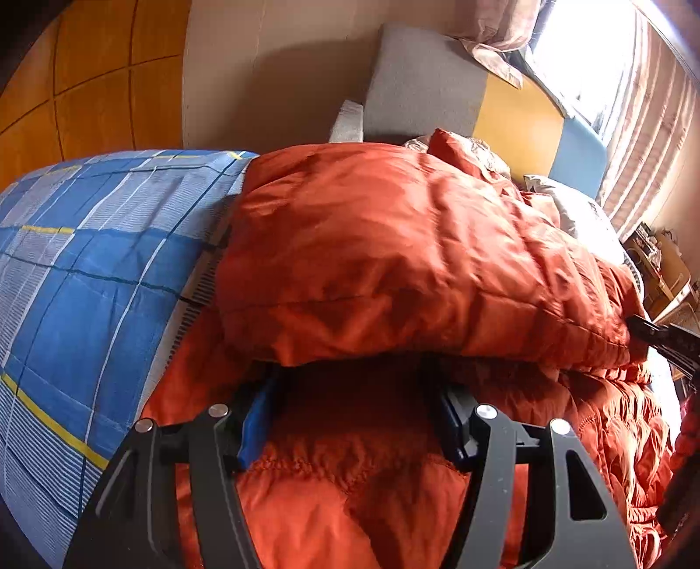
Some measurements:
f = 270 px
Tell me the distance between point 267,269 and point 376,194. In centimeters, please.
5 cm.

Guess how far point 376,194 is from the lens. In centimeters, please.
9 cm.

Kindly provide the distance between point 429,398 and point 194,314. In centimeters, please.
13 cm.

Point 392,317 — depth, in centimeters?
8 cm.

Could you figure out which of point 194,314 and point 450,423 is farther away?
Point 194,314.

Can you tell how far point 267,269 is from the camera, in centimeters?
8 cm.

